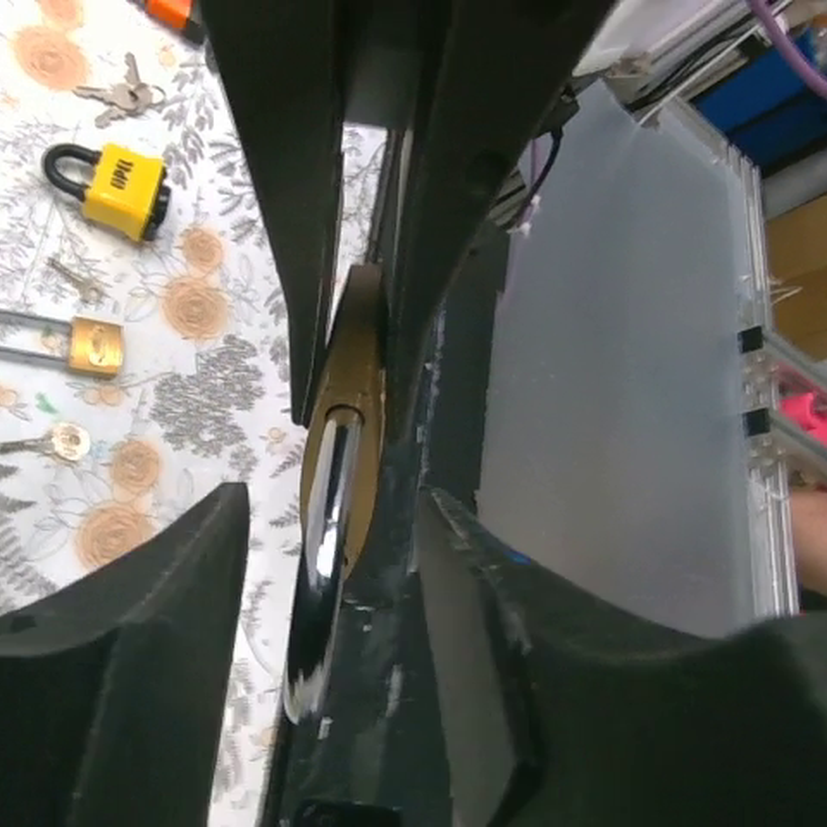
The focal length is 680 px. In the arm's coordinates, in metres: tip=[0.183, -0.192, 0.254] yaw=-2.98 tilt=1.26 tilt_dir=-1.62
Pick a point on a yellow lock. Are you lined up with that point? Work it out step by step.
Yellow lock: at (128, 197)
Where the gripper would land if lowered vertically: (331, 501)
Error right in the picture ≈ -0.009 m
Error up in the picture ≈ 0.206 m
Picture right, in the arm's axes = (cos(yaw), sin(yaw)) = (cos(-2.98), sin(-2.98)) = (-0.987, -0.161)
Picture up, in the arm's axes = (-sin(yaw), cos(yaw)) = (0.161, -0.987)
Move = error right · picture right + error up · picture up = -0.009 · (-0.987, -0.161) + 0.206 · (0.161, -0.987) = (0.042, -0.202) m
Target = tip + move = (0.183, -0.192) + (0.042, -0.202) = (0.225, -0.394) m
Length of the move = √(0.042² + (-0.202)²) = 0.206 m
Lined up (within 0.02 m)? 0.206 ≥ 0.02, so no
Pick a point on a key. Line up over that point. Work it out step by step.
Key: at (66, 440)
Where the gripper would land if lowered vertically: (331, 501)
Error right in the picture ≈ -0.019 m
Error up in the picture ≈ 0.072 m
Picture right, in the arm's axes = (cos(yaw), sin(yaw)) = (cos(-2.98), sin(-2.98)) = (-0.987, -0.161)
Picture up, in the arm's axes = (-sin(yaw), cos(yaw)) = (0.161, -0.987)
Move = error right · picture right + error up · picture up = -0.019 · (-0.987, -0.161) + 0.072 · (0.161, -0.987) = (0.030, -0.068) m
Target = tip + move = (0.183, -0.192) + (0.030, -0.068) = (0.213, -0.260) m
Length of the move = √(0.030² + (-0.068)²) = 0.074 m
Lined up before moving (within 0.02 m)? 0.074 ≥ 0.02, so no
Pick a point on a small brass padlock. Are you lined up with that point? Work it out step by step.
Small brass padlock: at (93, 354)
Where the gripper would land if lowered vertically: (331, 501)
Error right in the picture ≈ -0.012 m
Error up in the picture ≈ 0.118 m
Picture right, in the arm's axes = (cos(yaw), sin(yaw)) = (cos(-2.98), sin(-2.98)) = (-0.987, -0.161)
Picture up, in the arm's axes = (-sin(yaw), cos(yaw)) = (0.161, -0.987)
Move = error right · picture right + error up · picture up = -0.012 · (-0.987, -0.161) + 0.118 · (0.161, -0.987) = (0.031, -0.115) m
Target = tip + move = (0.183, -0.192) + (0.031, -0.115) = (0.214, -0.307) m
Length of the move = √(0.031² + (-0.115)²) = 0.119 m
Lined up (within 0.02 m)? 0.119 ≥ 0.02, so no
